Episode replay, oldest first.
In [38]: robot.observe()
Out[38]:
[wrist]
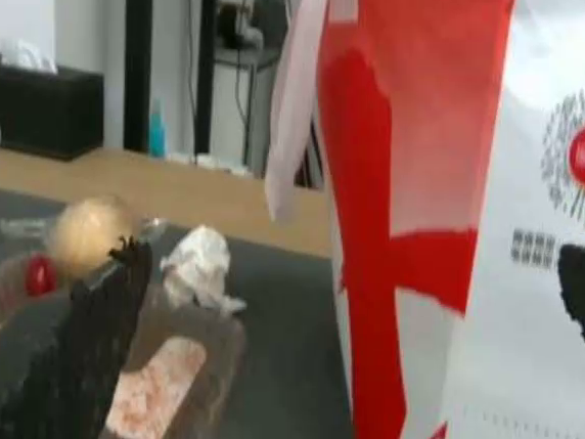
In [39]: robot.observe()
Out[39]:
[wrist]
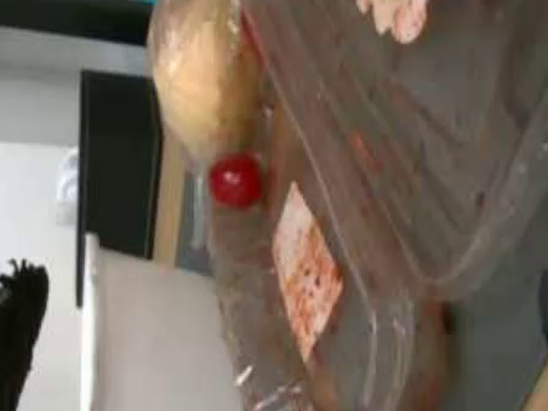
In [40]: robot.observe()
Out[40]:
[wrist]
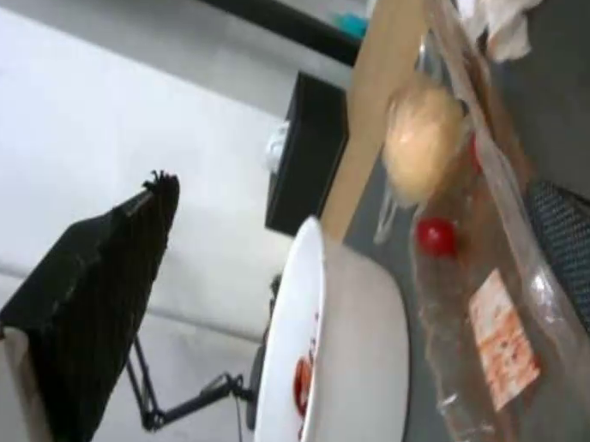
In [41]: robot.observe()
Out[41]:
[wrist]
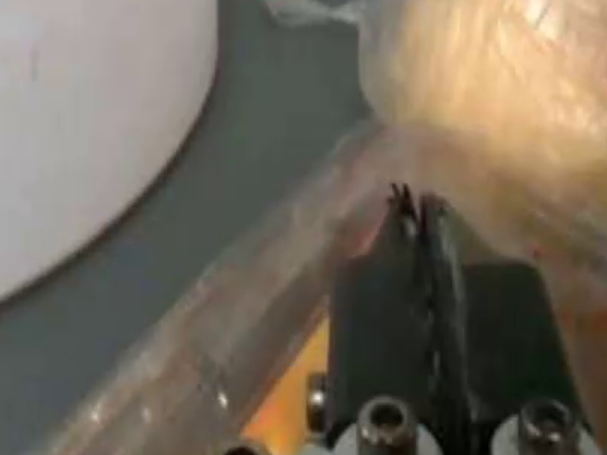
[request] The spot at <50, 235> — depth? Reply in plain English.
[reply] The spot at <50, 235> sits about 20.9 centimetres away.
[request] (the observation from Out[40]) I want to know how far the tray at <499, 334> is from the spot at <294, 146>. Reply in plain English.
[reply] ~51.2 centimetres
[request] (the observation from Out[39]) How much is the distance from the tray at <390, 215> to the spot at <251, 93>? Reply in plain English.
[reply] I get 16.1 centimetres.
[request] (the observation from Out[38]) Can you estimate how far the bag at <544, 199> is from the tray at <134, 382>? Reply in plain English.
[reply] Roughly 29.1 centimetres in a straight line.
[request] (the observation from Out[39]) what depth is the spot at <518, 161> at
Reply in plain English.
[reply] About 16.1 centimetres from the camera.
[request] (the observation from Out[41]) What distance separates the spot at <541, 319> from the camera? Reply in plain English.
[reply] 10.9 centimetres from the camera.
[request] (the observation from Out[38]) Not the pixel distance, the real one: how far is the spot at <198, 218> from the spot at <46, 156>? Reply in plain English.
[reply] Roughly 30.1 centimetres.
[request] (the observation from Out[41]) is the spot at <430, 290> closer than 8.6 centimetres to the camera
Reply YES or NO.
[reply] NO.
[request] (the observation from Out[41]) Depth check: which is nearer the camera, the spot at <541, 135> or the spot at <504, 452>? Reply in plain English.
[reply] The spot at <504, 452> is closest.
